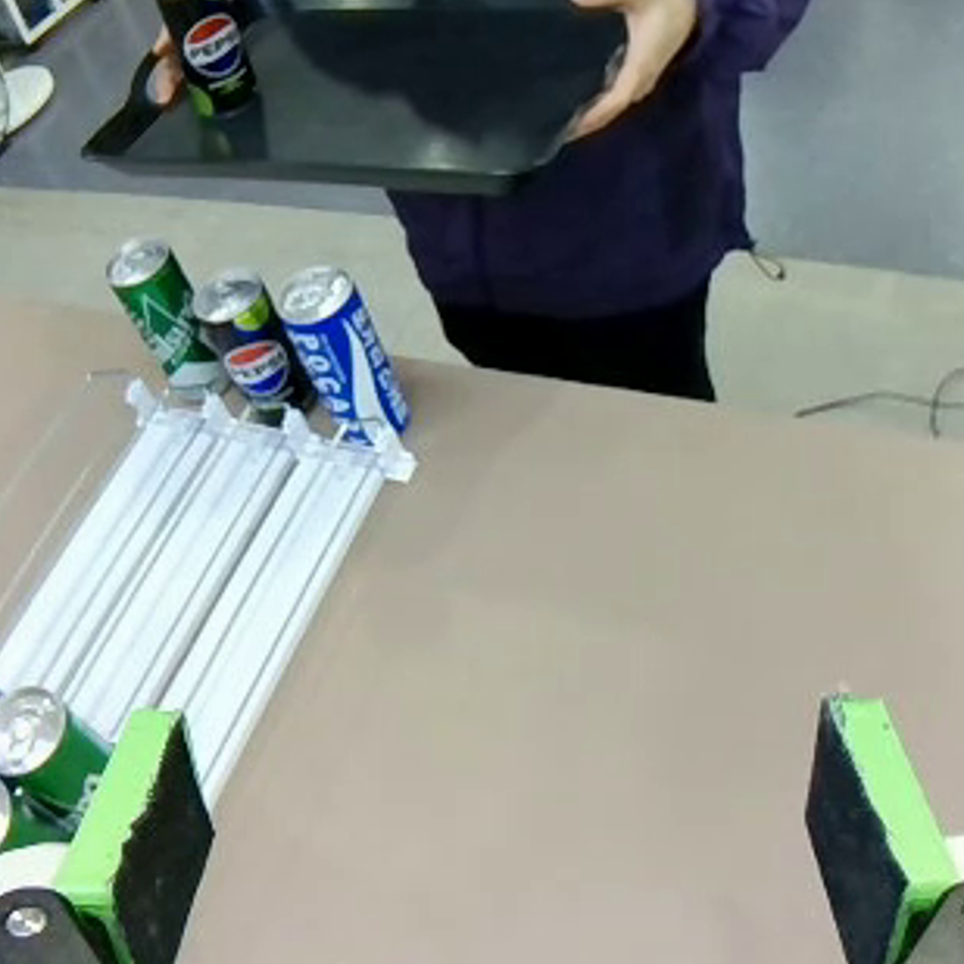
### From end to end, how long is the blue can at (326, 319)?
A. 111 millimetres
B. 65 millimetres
A.

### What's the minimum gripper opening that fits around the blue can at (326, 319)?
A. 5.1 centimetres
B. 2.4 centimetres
A.

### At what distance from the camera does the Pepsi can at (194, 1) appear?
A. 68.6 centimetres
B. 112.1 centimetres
A.

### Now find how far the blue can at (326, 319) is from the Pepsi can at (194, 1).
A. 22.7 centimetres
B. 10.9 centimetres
A.

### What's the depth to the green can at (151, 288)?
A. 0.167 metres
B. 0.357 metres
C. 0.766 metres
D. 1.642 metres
C.

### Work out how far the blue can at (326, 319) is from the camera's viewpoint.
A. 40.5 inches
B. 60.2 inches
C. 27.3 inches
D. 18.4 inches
C.

